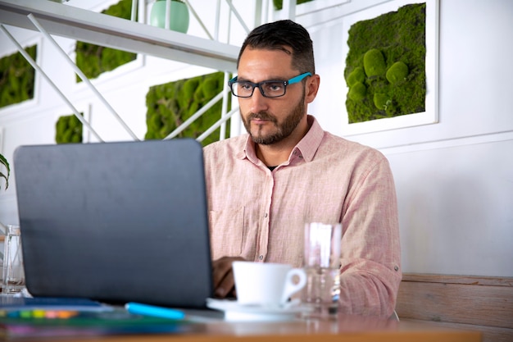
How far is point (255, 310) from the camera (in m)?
0.733
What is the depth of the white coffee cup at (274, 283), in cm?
78.6
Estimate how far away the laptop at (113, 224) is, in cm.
84.3
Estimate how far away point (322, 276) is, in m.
0.877
